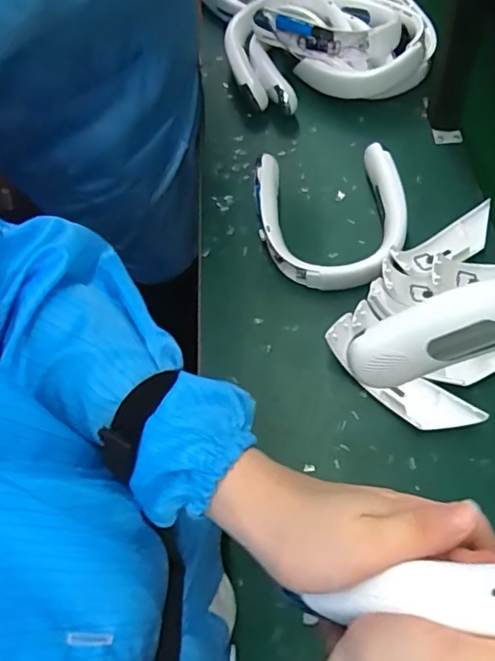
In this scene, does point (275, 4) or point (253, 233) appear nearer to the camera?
point (253, 233)

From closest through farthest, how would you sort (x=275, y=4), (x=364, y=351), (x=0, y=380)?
(x=0, y=380)
(x=364, y=351)
(x=275, y=4)

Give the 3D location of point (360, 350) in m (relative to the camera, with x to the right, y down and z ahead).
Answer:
(0.084, 0.011, 0.372)

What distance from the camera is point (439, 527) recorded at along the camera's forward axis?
0.796ft

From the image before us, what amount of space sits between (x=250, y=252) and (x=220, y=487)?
455 millimetres

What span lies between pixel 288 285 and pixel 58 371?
1.299 ft

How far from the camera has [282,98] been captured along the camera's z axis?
29.74 inches

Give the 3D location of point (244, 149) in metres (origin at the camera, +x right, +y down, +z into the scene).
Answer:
(0.003, -0.275, 0.772)

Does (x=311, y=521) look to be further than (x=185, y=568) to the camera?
No

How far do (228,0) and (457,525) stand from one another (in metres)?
0.92

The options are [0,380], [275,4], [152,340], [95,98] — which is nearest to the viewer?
[0,380]

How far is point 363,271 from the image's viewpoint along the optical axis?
1.973 feet

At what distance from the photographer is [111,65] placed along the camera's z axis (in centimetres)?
56.5

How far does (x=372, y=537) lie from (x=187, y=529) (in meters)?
0.18

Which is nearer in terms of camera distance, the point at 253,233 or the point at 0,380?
the point at 0,380

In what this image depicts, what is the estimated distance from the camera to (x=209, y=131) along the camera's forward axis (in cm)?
80.9

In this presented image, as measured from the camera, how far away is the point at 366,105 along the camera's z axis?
76.7 cm

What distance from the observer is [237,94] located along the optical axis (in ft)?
2.60

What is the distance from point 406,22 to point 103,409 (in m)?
0.77

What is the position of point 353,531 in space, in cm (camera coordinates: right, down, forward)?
(5.1, 8.9, 24.9)

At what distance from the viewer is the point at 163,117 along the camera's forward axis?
2.204ft

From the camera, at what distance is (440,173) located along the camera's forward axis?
2.271 feet

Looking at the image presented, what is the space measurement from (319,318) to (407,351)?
0.28 meters
